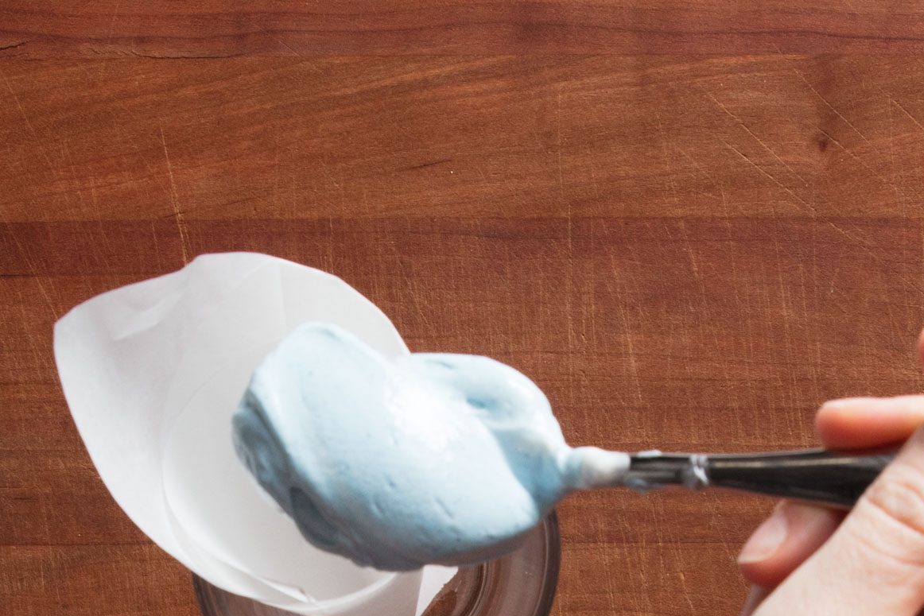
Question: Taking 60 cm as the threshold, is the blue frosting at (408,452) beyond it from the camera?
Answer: No

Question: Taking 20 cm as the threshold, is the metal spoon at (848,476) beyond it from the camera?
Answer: Yes

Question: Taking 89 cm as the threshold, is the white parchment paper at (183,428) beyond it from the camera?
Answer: No

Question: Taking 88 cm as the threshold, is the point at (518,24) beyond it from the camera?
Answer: No

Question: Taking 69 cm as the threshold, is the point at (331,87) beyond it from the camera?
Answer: No

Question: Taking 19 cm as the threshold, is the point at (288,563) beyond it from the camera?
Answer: Yes

